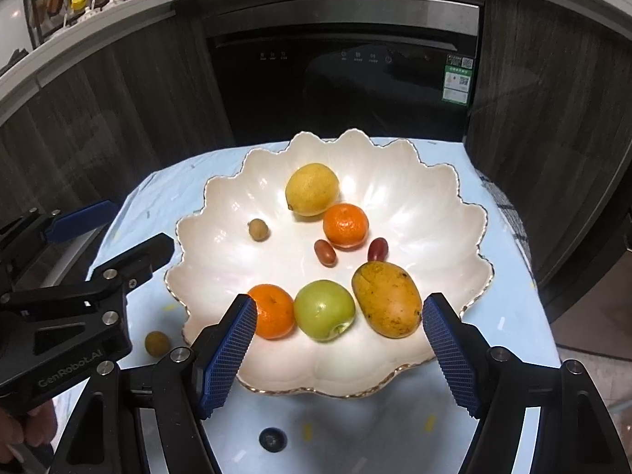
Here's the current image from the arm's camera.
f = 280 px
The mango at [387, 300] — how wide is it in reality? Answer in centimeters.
The mango at [387, 300]: about 5 centimeters.
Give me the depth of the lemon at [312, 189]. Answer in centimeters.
Maybe 28 centimeters.
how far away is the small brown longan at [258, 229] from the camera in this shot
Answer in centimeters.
Looks like 29 centimeters.
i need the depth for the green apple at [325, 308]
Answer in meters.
Its depth is about 0.20 meters.
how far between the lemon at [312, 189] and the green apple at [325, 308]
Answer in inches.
Roughly 5 inches in a straight line.
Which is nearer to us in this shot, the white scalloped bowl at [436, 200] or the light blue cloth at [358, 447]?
The nearer one is the light blue cloth.
